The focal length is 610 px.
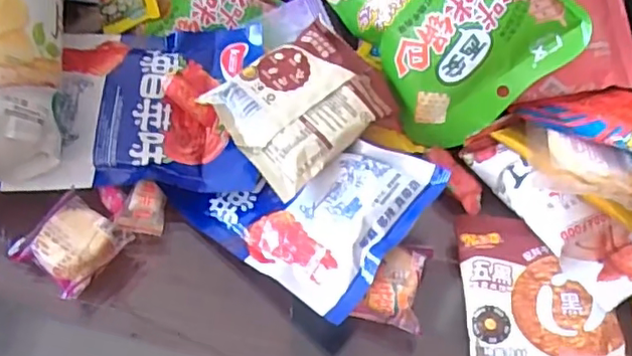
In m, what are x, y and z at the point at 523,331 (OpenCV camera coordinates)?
(0.114, 0.084, 0.336)

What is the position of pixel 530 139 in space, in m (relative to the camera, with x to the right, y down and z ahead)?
(0.135, -0.024, 0.383)

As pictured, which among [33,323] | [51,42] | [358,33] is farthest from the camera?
[33,323]

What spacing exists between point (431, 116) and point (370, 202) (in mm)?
85

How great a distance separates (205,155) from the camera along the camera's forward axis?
1.291ft

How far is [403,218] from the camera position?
14.19 inches

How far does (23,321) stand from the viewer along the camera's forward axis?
30.94 inches

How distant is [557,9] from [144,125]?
0.857ft

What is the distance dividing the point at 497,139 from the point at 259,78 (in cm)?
15.6

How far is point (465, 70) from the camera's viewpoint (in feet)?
1.265

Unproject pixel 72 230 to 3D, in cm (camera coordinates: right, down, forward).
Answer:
(-14.3, 3.1, 35.9)

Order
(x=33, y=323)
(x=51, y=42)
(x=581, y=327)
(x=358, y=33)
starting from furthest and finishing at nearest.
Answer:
(x=33, y=323), (x=358, y=33), (x=51, y=42), (x=581, y=327)

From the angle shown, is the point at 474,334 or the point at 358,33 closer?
the point at 474,334

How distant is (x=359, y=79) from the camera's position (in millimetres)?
388

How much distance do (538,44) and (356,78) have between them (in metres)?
0.112

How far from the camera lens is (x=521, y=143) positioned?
38.3 centimetres

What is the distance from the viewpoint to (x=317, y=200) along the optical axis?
1.212ft

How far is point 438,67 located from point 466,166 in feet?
0.221

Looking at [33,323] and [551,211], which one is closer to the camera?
[551,211]

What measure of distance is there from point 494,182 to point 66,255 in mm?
263

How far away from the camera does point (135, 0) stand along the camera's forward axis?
1.414 ft

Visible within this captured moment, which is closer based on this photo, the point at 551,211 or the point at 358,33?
the point at 551,211

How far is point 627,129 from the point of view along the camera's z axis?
14.35 inches
